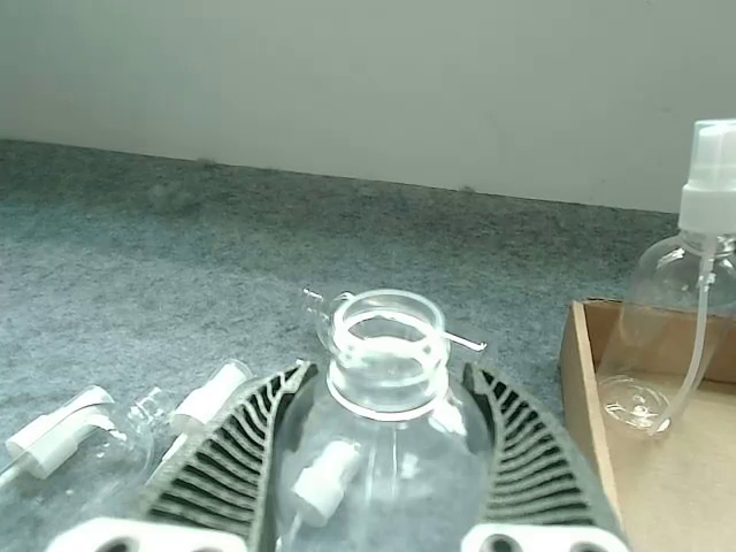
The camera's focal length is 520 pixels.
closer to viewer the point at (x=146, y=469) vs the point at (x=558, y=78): the point at (x=146, y=469)
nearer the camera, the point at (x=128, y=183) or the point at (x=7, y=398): the point at (x=7, y=398)
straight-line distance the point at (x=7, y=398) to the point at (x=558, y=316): 12.2 inches
